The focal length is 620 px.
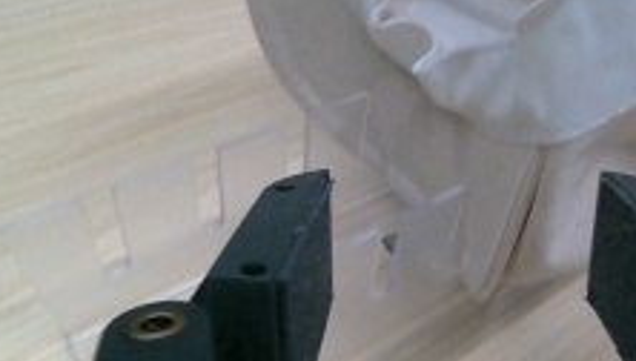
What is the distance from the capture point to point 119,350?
2.88 inches

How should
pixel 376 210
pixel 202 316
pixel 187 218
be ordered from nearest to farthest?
pixel 202 316 → pixel 187 218 → pixel 376 210

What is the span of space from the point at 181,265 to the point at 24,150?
12.7 centimetres

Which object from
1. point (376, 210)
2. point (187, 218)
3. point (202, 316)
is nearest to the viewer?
point (202, 316)

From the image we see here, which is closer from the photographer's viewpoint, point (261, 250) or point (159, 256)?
point (261, 250)

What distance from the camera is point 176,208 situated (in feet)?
0.802

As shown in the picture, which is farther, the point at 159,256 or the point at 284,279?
the point at 159,256

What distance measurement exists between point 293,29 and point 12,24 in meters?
0.237

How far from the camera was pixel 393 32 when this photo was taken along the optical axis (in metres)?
0.212

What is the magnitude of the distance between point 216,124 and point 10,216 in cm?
10.6

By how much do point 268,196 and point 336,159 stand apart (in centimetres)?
17.7

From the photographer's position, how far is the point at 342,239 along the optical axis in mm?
291

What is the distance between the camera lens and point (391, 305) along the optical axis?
0.250 metres

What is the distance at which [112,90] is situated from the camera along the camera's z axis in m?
0.373

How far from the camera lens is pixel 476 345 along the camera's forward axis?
25.3cm

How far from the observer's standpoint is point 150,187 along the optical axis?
234 millimetres

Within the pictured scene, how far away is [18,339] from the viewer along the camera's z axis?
264mm

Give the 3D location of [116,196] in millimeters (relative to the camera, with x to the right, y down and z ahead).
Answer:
(-68, 6, 228)

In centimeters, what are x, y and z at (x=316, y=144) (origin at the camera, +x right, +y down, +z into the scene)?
(0.0, -1.5, 26.7)

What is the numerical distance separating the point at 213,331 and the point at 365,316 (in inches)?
6.62

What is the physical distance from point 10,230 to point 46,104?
16.5cm

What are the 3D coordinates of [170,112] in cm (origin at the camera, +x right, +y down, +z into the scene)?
(-7.8, -3.6, 36.0)
